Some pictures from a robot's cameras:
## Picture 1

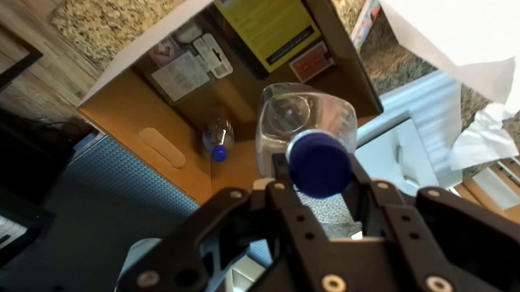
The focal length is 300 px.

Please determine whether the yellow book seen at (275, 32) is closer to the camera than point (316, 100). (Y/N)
N
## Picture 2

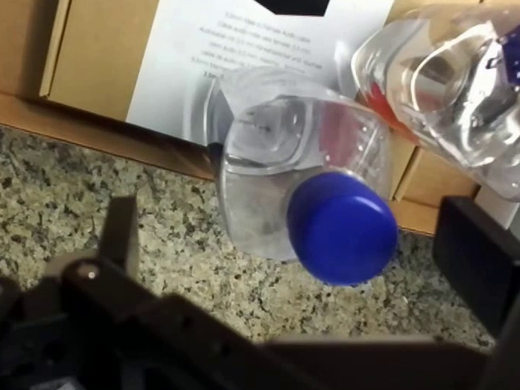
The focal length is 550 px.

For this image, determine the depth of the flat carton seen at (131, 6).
12 inches
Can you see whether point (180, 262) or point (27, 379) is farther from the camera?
point (180, 262)
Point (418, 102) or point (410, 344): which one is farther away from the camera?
point (418, 102)
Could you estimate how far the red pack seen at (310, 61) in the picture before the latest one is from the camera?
27 inches
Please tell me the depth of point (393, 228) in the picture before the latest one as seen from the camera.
4 inches
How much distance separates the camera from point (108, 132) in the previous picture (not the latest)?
18 inches
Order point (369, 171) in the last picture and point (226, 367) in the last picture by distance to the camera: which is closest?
point (226, 367) in the last picture
